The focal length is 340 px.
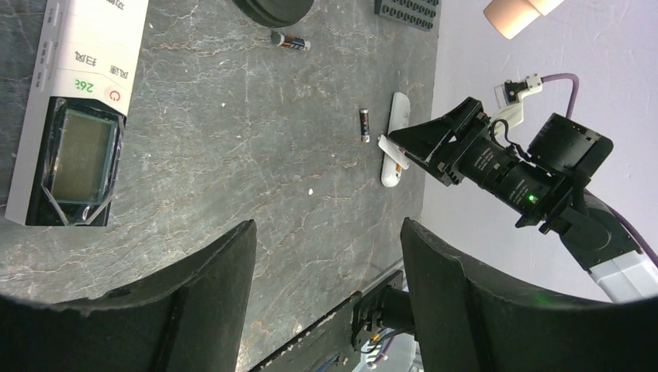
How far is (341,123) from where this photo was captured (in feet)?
1.248

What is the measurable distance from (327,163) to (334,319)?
0.197 m

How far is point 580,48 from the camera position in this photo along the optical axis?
644mm

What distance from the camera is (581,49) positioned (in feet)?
2.112

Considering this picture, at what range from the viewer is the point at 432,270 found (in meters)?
0.105

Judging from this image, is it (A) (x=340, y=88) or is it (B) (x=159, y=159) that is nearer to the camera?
(B) (x=159, y=159)

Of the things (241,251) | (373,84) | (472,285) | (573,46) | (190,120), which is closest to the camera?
(472,285)

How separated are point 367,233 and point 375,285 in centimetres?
10.8

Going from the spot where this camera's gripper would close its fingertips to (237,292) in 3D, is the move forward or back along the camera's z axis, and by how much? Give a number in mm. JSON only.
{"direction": "back", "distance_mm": 32}

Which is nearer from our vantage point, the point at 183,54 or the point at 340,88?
the point at 183,54

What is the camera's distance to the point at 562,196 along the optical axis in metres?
0.366

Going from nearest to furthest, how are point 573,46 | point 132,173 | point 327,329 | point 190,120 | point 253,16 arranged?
point 132,173 < point 190,120 < point 253,16 < point 327,329 < point 573,46

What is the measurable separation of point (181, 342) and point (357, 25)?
0.388 meters

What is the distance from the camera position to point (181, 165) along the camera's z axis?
0.207m

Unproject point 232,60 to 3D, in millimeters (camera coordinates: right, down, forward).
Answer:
(-71, -88, 232)

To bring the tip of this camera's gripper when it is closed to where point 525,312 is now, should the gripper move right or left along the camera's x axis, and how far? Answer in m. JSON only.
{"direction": "right", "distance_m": 0.034}

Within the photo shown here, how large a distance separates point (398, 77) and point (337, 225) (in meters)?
0.269

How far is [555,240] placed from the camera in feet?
2.217

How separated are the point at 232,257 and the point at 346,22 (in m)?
0.328

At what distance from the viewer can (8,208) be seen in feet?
0.441

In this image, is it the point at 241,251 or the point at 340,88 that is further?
the point at 340,88

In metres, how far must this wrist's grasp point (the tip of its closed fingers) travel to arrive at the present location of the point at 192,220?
0.113

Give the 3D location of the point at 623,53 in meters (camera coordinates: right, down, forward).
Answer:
(0.537, -0.246, 0.614)

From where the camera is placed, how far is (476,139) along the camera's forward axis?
0.414 meters

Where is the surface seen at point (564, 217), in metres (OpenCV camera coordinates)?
(0.254, 0.035, 0.365)

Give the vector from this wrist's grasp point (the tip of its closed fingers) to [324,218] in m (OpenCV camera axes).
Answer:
(-0.008, 0.016, 0.221)

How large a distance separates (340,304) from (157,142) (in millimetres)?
321
